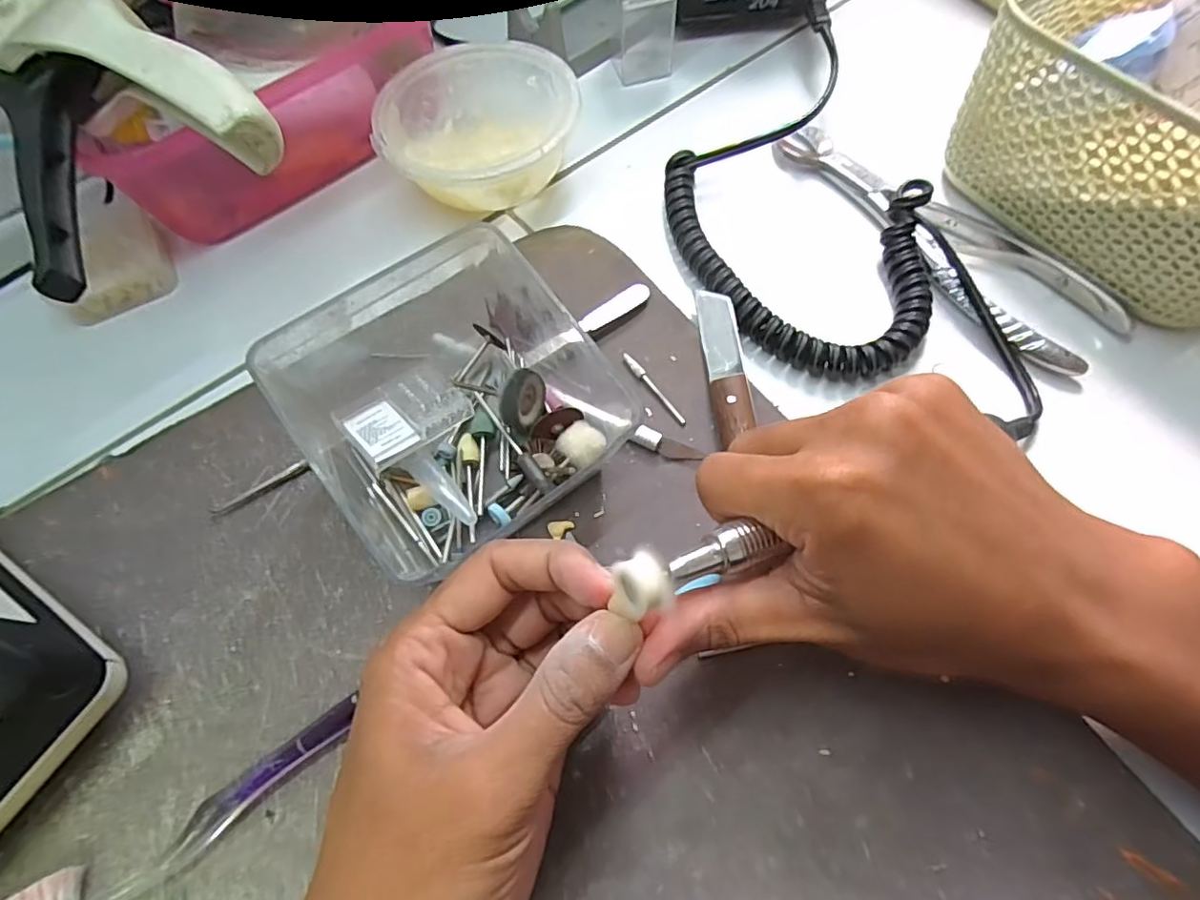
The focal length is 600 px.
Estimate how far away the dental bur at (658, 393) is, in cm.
26.8
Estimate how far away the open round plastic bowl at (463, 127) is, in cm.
31.4
